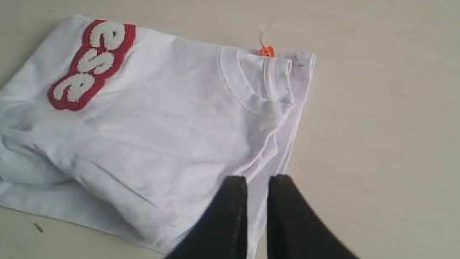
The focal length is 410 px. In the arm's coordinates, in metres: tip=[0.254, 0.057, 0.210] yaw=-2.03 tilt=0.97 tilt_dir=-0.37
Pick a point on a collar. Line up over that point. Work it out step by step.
Collar: at (256, 78)
Spot straight below the gripper: below the picture
Offset right in the picture ≈ -0.025 m
Offset up in the picture ≈ 0.222 m
Picture right, in the arm's axes = (cos(yaw), sin(yaw)) = (cos(-2.03), sin(-2.03)) = (-0.443, -0.896)
Picture up, in the arm's axes = (-sin(yaw), cos(yaw)) = (0.896, -0.443)
Move = offset right × picture right + offset up × picture up = -0.025 × (-0.443, -0.896) + 0.222 × (0.896, -0.443) = (0.210, -0.076) m
New position = tip + move = (0.254, 0.057) + (0.210, -0.076) = (0.464, -0.019) m
Distance to move = √(0.210² + (-0.076)²) = 0.223 m
Already lined up (within 0.02 m)? 0.223 ≥ 0.02, so no
